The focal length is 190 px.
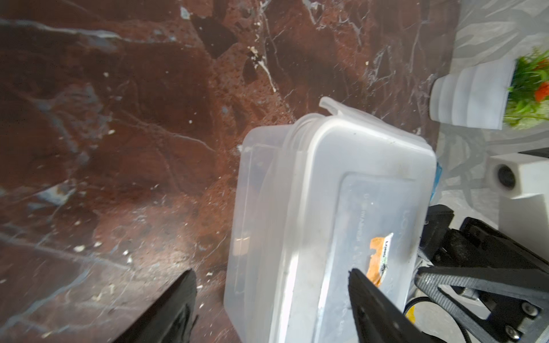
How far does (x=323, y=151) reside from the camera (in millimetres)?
100

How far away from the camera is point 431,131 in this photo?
497mm

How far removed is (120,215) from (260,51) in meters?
0.15

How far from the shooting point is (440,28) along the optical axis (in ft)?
1.36

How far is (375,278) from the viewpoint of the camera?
159mm

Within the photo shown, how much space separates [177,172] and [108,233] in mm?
51

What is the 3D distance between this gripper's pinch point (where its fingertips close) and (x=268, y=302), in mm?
18

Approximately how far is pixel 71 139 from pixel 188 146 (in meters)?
0.06

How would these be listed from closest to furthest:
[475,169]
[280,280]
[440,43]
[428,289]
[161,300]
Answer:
[161,300] → [280,280] → [428,289] → [440,43] → [475,169]

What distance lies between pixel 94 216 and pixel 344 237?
15.0cm

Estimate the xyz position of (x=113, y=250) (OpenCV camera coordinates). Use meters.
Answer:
(-0.098, 0.046, 0.117)

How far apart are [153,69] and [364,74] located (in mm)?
253

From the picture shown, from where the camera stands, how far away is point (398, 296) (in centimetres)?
19.2

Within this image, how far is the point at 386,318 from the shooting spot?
0.06m

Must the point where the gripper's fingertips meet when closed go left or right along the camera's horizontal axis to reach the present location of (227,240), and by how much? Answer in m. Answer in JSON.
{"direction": "left", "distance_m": 0.040}

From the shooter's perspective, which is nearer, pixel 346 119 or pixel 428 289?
pixel 346 119

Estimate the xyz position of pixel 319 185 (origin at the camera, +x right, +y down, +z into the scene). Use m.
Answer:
(0.025, 0.007, 0.102)

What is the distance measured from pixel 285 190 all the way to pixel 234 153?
2.94 inches

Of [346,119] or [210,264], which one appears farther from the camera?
[210,264]

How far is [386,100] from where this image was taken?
31.1cm

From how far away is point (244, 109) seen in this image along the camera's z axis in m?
0.16

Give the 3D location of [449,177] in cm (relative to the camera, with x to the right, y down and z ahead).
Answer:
(53.1, 1.8, 57.7)

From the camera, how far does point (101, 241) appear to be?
4.46 inches

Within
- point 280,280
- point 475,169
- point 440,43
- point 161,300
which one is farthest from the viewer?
point 475,169

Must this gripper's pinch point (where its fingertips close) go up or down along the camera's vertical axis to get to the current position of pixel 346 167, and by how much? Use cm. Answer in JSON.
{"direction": "up", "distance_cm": 5.3}

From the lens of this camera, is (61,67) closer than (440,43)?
Yes

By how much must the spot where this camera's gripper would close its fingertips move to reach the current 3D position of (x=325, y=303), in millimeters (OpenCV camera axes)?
(34, 30, 29)
